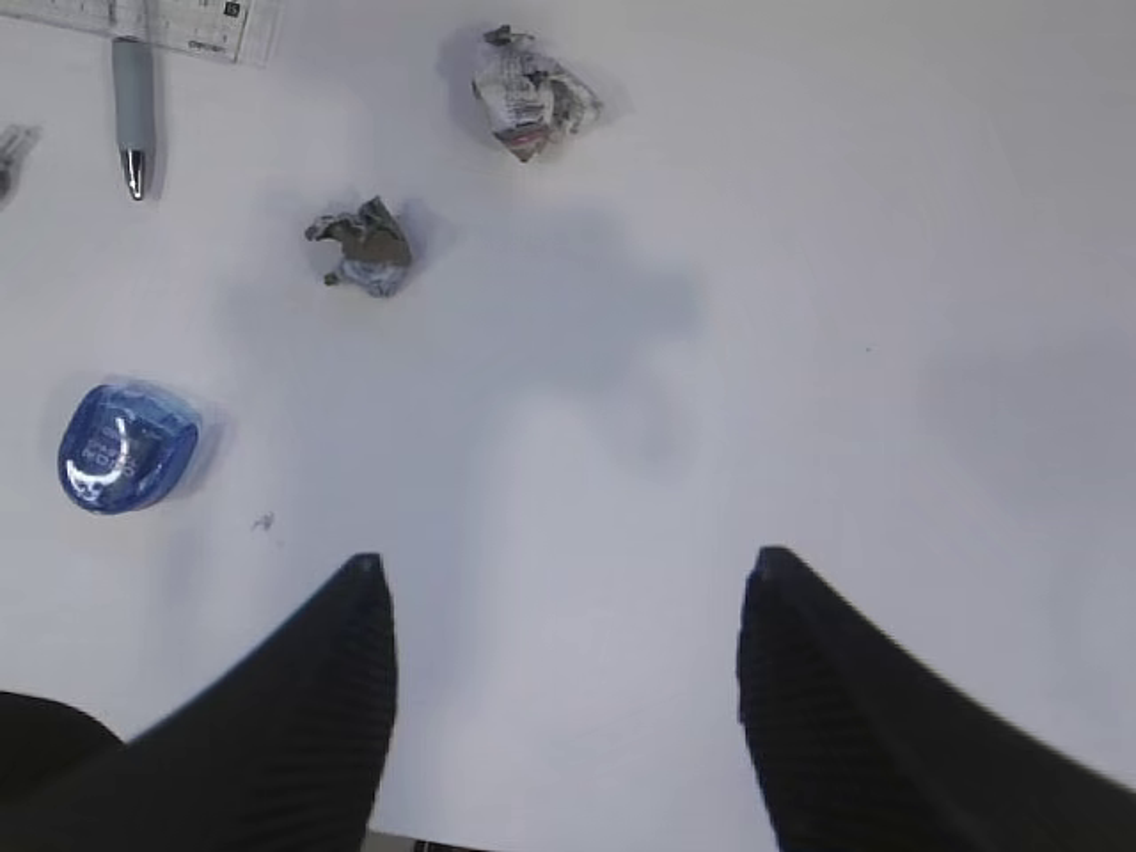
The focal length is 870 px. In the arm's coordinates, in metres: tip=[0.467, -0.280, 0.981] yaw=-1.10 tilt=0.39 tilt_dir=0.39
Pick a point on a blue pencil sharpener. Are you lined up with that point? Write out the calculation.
Blue pencil sharpener: at (132, 435)
Where the gripper would land: (534, 443)
Gap right in the image ≈ -0.134 m
Gap up in the image ≈ 0.005 m
Image right, in the arm's axes = (cos(yaw), sin(yaw)) = (cos(-1.10), sin(-1.10)) = (0.454, -0.891)
Image up, in the arm's axes = (-sin(yaw), cos(yaw)) = (0.891, 0.454)
Move = gap right · image right + gap up · image up = -0.134 · (0.454, -0.891) + 0.005 · (0.891, 0.454) = (-0.056, 0.122) m
Goal = tip + move = (0.467, -0.280) + (-0.056, 0.122) = (0.411, -0.158) m
Length of the move = √((-0.056)² + 0.122²) = 0.134 m
Lined up (within 0.02 m)? 0.134 ≥ 0.02, so no
